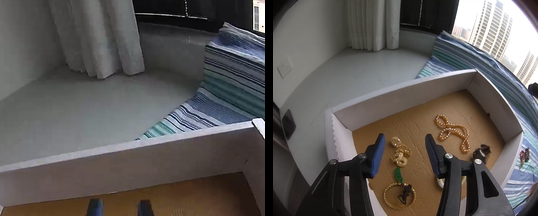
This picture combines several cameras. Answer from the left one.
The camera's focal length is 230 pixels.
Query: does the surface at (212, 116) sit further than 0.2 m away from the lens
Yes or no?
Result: Yes
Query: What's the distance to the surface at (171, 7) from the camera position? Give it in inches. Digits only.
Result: 26.6
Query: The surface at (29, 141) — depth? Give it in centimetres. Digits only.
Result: 50.4
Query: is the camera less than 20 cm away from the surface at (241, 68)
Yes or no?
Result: No
